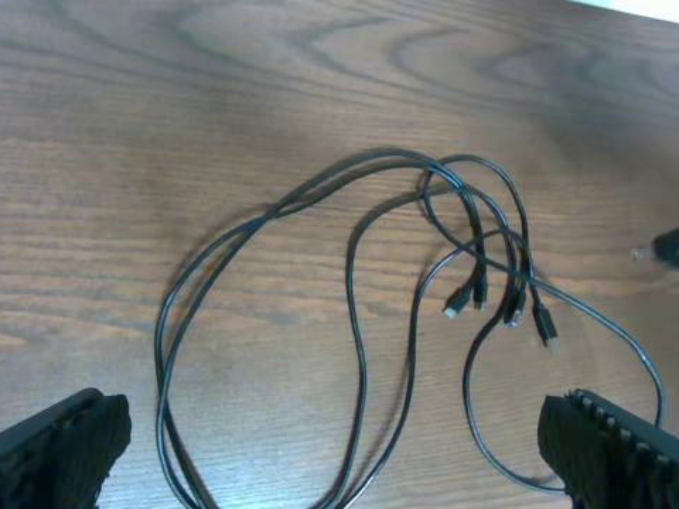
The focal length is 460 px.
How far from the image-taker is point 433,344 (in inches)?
15.37

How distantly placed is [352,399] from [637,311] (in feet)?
1.064

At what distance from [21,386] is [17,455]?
0.919 feet

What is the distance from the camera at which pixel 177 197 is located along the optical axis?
34.6cm

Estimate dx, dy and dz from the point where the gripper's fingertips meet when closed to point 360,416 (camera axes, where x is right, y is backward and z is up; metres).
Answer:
(0.017, -0.260, -0.092)

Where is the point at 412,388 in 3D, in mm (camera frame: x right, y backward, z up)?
(59, -370, -108)

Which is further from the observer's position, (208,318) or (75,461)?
(208,318)

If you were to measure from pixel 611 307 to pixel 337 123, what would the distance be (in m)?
0.330

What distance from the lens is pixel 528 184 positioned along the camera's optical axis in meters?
0.461

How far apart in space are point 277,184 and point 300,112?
2.77 inches

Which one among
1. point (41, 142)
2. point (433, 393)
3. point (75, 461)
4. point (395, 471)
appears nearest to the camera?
point (75, 461)

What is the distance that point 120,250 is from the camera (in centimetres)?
32.6

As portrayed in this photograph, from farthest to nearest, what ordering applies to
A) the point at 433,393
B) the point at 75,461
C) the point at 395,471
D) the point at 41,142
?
the point at 433,393 → the point at 395,471 → the point at 41,142 → the point at 75,461

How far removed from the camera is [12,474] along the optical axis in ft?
0.209

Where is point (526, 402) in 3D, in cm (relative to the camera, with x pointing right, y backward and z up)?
(16.7, -40.9, -13.2)

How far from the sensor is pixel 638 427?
77mm

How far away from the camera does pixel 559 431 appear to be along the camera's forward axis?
0.302ft

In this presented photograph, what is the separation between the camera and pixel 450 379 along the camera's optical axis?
389 millimetres

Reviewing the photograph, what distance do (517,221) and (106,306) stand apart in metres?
0.365

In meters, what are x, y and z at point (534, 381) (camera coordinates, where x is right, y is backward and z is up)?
(0.176, -0.416, -0.115)

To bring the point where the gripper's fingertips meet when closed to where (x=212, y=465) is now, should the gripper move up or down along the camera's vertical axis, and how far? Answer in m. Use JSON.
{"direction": "down", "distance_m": 0.113}

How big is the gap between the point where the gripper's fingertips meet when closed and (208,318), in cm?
25.9

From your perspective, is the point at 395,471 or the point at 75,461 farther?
the point at 395,471

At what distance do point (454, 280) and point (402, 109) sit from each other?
0.544 ft

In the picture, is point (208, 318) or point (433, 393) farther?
point (433, 393)

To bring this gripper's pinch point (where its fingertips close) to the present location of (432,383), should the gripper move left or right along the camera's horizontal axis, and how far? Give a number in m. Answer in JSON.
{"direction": "right", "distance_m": 0.078}

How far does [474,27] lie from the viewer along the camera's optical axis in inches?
18.98
